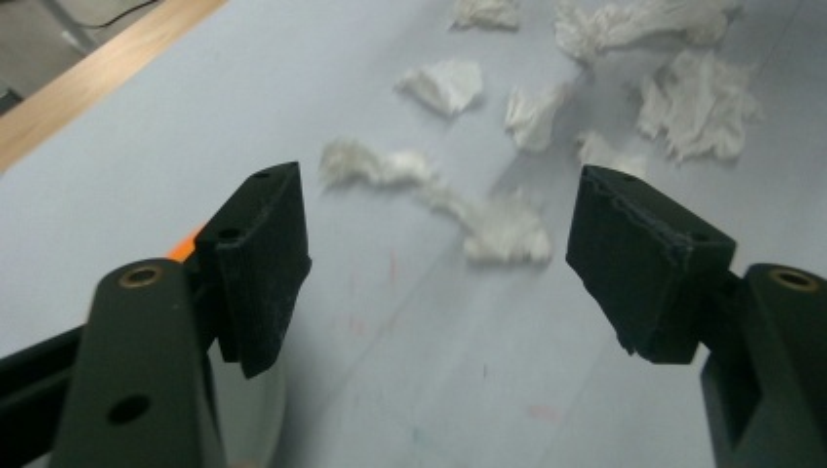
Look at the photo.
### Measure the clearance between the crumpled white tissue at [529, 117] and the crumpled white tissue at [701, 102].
around 4.3 centimeters

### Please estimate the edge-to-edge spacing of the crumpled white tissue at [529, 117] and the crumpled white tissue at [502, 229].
around 3.4 centimeters

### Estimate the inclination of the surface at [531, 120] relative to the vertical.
around 87 deg

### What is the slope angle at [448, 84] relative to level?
around 3 deg

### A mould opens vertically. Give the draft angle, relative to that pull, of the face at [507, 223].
around 88 deg

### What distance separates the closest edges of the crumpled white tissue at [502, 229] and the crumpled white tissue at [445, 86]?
around 5.5 centimeters

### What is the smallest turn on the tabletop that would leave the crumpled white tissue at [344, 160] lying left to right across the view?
around 2 deg

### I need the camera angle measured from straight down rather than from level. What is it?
around 28 deg

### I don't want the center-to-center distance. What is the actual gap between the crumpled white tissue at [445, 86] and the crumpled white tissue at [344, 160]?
around 3.9 centimeters

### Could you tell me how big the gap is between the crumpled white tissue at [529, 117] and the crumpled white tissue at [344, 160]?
around 5.3 centimeters

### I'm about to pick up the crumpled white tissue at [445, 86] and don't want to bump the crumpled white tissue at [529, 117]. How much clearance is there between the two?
around 2.1 centimeters

